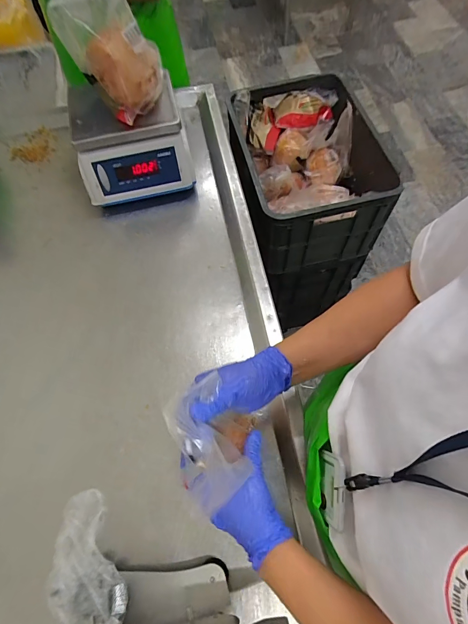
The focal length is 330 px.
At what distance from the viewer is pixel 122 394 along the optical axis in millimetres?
556

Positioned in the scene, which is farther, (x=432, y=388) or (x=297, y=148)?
(x=297, y=148)

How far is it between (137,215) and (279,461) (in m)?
0.583

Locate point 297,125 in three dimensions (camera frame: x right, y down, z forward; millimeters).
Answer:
(187, -555, 1052)

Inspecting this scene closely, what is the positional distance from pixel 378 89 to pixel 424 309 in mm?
2408

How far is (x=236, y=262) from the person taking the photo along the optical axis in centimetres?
67.3

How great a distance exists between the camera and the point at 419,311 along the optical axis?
0.285 metres

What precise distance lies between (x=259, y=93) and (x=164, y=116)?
52.1 centimetres

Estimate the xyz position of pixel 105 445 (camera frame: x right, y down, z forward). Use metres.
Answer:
(-0.210, 0.219, 0.521)

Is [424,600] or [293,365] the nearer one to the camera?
[424,600]

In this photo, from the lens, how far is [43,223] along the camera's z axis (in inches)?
29.71

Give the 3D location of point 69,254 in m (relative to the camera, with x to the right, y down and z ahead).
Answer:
(-0.354, -0.121, 0.712)

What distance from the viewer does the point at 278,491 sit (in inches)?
19.21

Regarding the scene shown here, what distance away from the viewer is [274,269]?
100.0 centimetres

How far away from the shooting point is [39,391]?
1.919 feet

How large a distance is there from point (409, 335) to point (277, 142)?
0.932m

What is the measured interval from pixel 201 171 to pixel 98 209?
257 mm

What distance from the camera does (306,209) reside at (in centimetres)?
82.6

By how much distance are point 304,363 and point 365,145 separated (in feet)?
2.844

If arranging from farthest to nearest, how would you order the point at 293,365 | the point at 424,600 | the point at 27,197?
1. the point at 27,197
2. the point at 293,365
3. the point at 424,600

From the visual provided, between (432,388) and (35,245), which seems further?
(35,245)

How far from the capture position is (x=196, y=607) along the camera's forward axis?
1.323 feet

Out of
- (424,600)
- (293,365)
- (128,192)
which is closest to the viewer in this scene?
(424,600)
